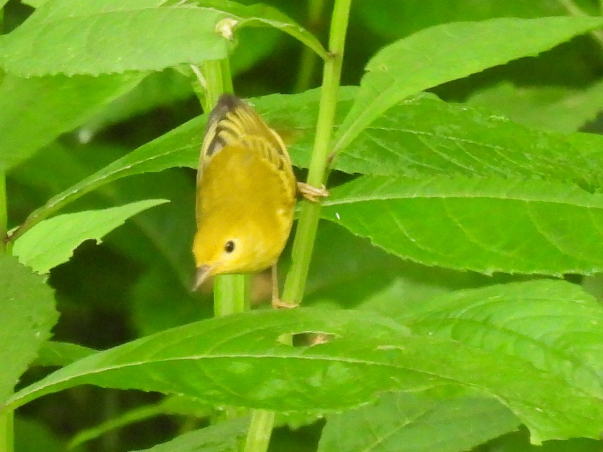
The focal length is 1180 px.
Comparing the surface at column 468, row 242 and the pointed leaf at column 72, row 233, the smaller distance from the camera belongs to the surface at column 468, row 242.
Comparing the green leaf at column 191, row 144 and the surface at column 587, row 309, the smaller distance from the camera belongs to the surface at column 587, row 309.
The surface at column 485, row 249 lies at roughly 0.509 m from the camera.
